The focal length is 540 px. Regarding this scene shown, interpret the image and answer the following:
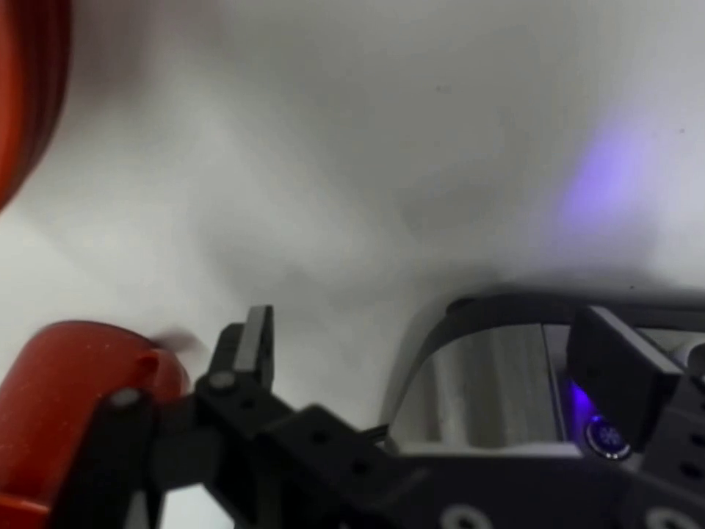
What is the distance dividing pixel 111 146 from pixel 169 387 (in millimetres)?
103

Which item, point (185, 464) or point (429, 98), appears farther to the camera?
point (429, 98)

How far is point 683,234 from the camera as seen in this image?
16.7 centimetres

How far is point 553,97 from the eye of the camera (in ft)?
0.458

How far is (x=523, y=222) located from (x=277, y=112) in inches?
3.20

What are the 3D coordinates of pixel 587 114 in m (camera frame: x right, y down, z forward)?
(0.060, -0.038, 0.142)

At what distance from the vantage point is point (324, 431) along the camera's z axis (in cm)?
9.2

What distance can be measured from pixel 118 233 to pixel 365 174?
0.304ft

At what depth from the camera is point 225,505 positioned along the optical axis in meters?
0.110

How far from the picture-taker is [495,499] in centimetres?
8.5

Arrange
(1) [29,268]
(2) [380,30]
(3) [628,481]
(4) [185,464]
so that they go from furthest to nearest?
1. (1) [29,268]
2. (2) [380,30]
3. (4) [185,464]
4. (3) [628,481]

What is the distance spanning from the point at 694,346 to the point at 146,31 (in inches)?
6.54

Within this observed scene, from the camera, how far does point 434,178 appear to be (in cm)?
16.0

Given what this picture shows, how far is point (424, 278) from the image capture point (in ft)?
0.624

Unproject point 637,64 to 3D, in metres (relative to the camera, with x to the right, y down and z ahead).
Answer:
(0.067, -0.047, 0.132)

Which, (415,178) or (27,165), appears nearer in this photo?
(27,165)

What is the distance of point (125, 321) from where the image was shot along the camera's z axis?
22.5 cm

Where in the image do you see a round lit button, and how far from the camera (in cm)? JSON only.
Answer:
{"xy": [606, 437], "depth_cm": 14.2}
